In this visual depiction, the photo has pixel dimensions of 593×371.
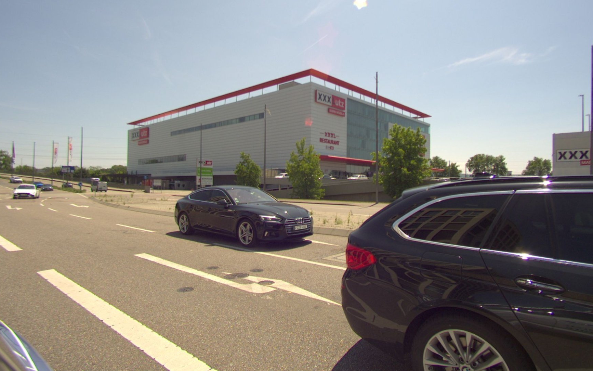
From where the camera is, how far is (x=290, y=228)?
24.9 ft

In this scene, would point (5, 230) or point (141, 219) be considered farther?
point (141, 219)

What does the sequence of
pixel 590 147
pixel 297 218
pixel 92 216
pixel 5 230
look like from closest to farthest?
1. pixel 297 218
2. pixel 5 230
3. pixel 92 216
4. pixel 590 147

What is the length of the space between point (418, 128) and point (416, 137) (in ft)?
2.91

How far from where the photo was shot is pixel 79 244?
8.19 m

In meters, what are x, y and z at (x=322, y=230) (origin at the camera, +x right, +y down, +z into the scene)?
(0.74, 1.26, 9.80)

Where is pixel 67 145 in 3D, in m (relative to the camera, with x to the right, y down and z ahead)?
(-49.94, -8.52, 73.73)

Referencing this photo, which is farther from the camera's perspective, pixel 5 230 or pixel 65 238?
pixel 5 230

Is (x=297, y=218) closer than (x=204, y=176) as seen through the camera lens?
Yes

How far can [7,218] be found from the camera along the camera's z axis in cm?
1483

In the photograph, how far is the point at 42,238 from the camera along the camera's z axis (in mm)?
9222

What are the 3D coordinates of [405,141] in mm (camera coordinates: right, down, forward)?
(11184, -4391, 35199)

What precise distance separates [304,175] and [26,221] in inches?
1228

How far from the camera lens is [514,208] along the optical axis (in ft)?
6.89

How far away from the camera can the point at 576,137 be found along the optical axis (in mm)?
29421

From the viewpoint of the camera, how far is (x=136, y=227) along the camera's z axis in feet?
37.8

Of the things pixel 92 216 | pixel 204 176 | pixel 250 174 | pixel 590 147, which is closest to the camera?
pixel 92 216

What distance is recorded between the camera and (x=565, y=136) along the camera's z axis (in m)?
30.0

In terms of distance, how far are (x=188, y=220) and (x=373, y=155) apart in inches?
1147

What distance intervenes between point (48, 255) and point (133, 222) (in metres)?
6.31

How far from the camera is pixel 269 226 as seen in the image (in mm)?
7403

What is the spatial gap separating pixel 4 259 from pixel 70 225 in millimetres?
6027

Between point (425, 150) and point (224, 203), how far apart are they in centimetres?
2866
